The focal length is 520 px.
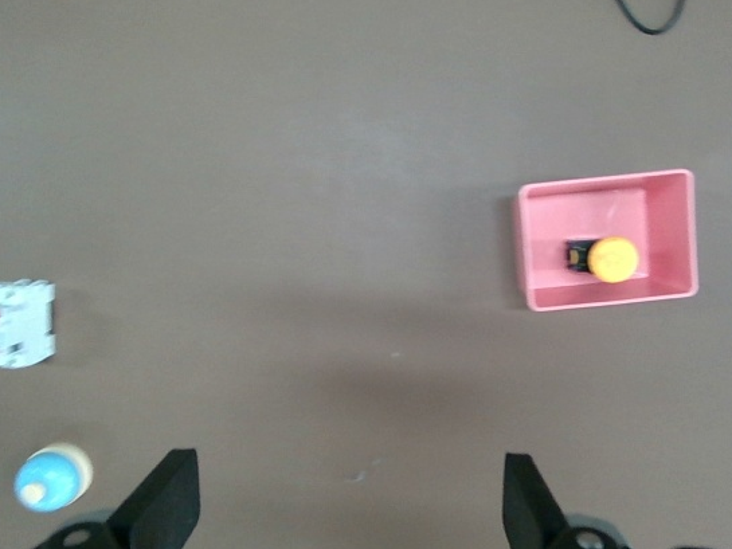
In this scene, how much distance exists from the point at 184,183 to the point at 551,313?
0.385m

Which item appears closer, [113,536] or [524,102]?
[113,536]

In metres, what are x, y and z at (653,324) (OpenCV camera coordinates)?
(0.287, 0.050, 0.504)

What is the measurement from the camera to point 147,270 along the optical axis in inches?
20.84

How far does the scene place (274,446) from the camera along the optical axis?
0.539 m

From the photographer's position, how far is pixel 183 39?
1.657ft

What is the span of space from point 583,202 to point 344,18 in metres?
0.289

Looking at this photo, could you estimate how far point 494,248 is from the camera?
506 mm

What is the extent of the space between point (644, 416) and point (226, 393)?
1.400 ft

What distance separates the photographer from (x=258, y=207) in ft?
1.694

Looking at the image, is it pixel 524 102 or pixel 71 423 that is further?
pixel 71 423

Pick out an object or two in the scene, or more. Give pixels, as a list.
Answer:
- pink-red box (537, 255)

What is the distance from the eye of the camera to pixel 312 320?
0.524 m

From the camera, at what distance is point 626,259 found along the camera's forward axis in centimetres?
41.7

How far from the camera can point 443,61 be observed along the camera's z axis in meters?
0.492

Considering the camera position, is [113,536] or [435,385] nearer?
[113,536]

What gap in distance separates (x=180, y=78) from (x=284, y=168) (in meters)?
0.131

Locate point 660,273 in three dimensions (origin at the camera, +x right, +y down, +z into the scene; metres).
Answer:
(0.281, -0.001, 0.480)
